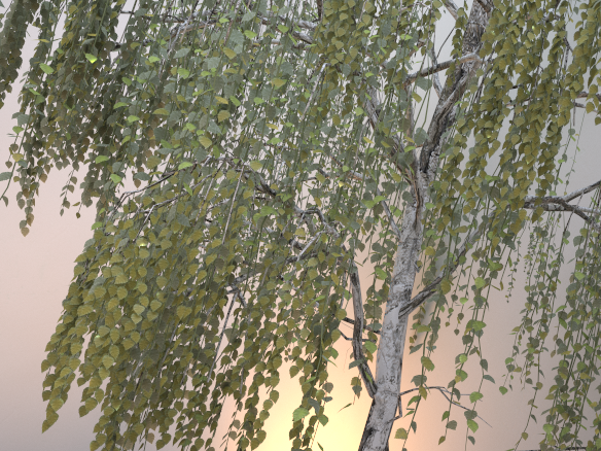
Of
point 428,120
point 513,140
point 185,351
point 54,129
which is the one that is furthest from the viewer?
point 428,120

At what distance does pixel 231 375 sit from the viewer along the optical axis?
1.90 meters

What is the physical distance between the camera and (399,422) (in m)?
3.31

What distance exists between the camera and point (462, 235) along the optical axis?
132 inches

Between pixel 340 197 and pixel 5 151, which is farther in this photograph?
pixel 5 151

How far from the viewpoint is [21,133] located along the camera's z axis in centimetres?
453

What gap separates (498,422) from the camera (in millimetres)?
2951

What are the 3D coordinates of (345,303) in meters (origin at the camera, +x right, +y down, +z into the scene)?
(0.17, 0.32, 3.75)

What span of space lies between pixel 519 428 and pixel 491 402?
165 millimetres

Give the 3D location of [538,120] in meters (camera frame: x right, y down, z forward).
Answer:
(0.46, -0.22, 1.75)

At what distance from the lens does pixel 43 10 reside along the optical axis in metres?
2.52

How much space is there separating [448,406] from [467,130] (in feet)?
4.93

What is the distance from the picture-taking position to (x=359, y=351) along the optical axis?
2577mm

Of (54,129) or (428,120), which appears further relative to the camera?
(428,120)

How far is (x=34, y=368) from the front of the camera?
15.0ft

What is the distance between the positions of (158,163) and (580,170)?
1.49 metres

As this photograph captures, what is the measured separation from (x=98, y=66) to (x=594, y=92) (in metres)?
1.24

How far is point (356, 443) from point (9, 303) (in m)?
1.86

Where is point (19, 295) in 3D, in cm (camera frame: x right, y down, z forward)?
(-123, 34, 453)

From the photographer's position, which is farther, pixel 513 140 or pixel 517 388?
pixel 517 388

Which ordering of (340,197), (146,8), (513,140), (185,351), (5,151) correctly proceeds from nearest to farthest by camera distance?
(513,140) < (185,351) < (340,197) < (146,8) < (5,151)

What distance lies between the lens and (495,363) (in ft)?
9.97

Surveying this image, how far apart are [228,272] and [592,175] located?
1702 mm
